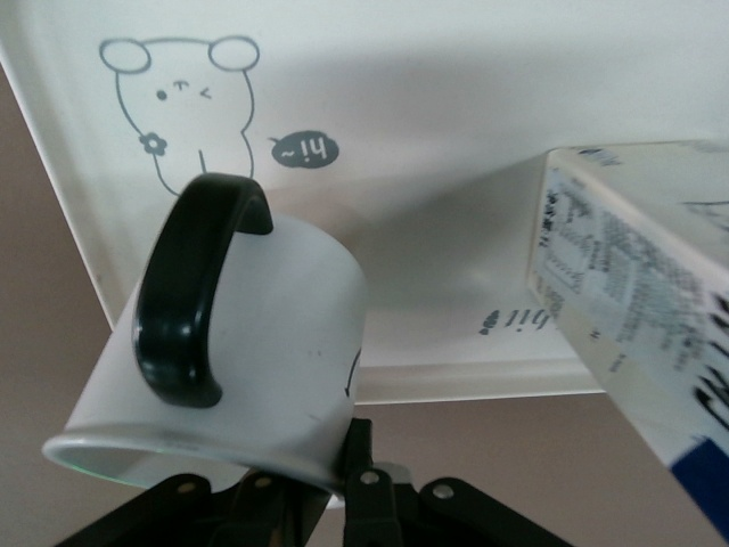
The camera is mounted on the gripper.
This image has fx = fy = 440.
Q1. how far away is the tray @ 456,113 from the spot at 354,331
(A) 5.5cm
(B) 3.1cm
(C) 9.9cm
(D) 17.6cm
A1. C

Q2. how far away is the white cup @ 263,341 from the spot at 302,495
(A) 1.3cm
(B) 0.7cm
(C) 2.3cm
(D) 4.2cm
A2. D

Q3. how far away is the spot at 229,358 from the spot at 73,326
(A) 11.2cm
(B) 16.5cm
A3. B

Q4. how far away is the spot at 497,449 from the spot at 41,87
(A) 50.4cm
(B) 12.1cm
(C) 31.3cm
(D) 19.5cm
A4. C

